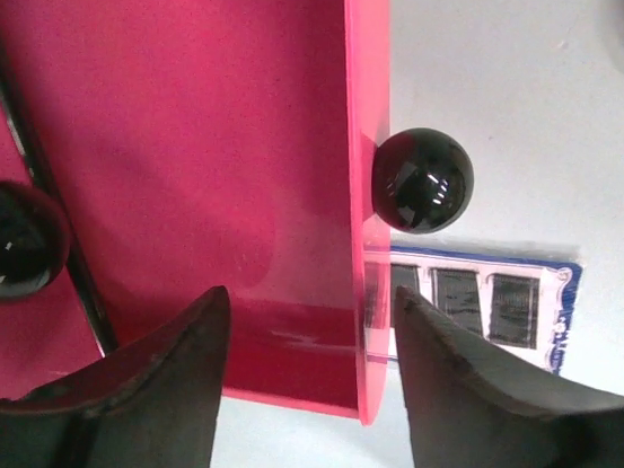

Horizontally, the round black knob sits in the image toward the right.
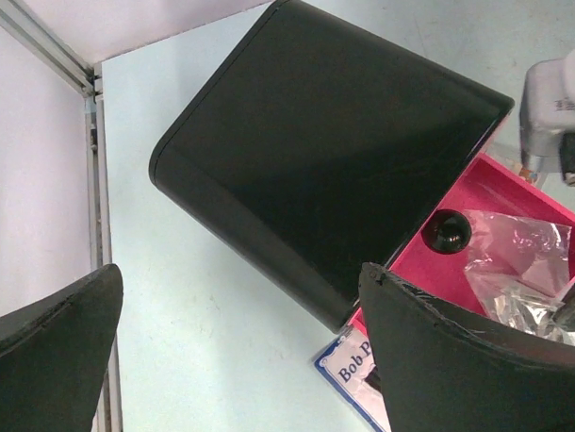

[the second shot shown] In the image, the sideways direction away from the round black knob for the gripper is left.
